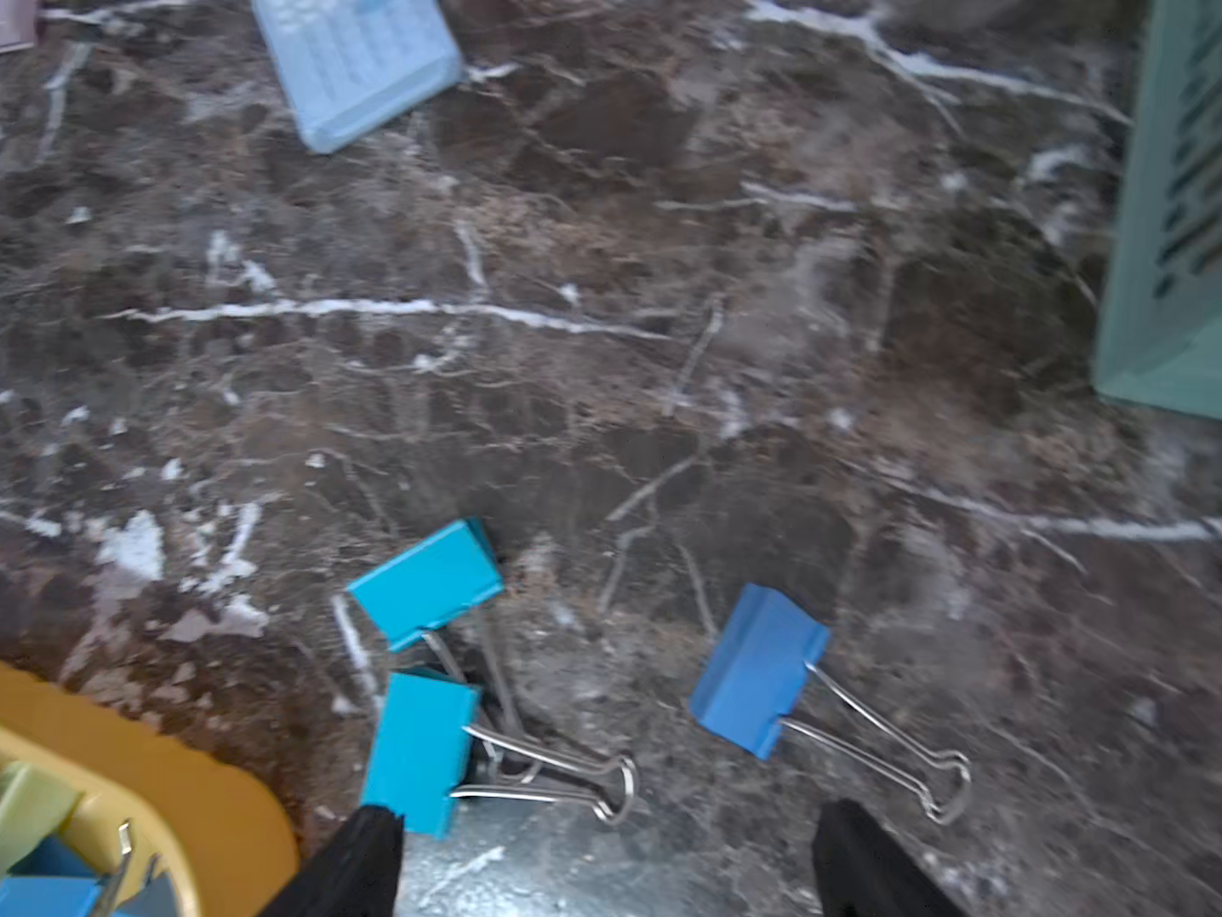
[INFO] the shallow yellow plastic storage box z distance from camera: 18.9cm.
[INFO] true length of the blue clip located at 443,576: 5.2cm.
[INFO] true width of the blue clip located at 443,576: 3.1cm.
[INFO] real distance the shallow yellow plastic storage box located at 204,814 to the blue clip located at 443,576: 10.5cm.
